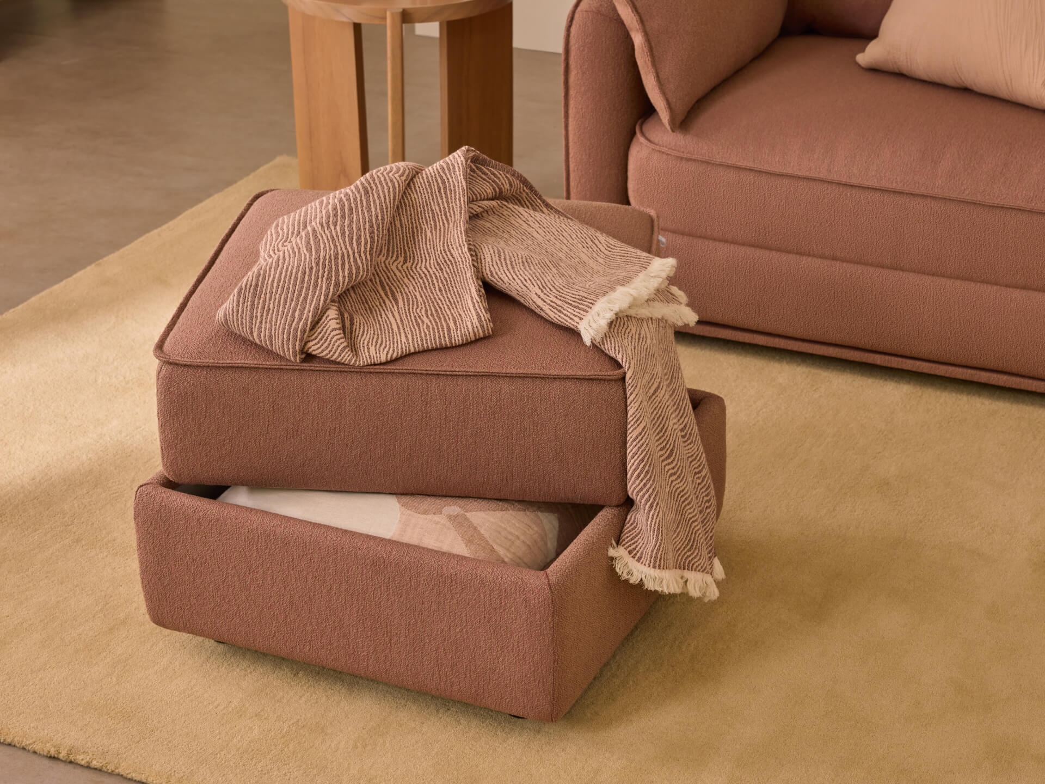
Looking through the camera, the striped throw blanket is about 2.39 meters away.
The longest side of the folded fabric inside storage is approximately 0.52 meters.
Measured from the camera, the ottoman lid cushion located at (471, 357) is 2.32 meters away.
